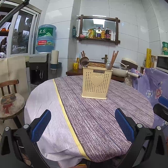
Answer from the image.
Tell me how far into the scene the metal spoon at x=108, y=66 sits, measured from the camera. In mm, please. 385 mm
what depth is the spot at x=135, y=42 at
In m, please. 1.122 m
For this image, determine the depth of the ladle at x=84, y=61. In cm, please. 35.2 cm
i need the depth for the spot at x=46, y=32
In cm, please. 74.9 cm
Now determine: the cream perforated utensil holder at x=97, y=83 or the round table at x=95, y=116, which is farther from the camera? the cream perforated utensil holder
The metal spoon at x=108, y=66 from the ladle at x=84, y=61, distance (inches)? 5.0 in
